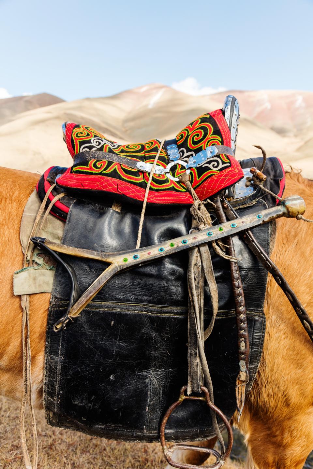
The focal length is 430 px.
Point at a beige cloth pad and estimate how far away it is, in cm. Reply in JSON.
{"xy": [42, 264], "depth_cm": 92.0}
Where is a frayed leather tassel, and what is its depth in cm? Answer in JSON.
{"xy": [241, 388], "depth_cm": 93.9}
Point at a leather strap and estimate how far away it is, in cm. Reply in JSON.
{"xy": [240, 316], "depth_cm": 91.2}
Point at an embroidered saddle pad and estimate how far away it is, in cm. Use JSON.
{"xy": [135, 179], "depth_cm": 93.9}
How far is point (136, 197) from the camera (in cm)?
91.5
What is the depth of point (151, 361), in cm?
92.2
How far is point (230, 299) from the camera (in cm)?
94.0
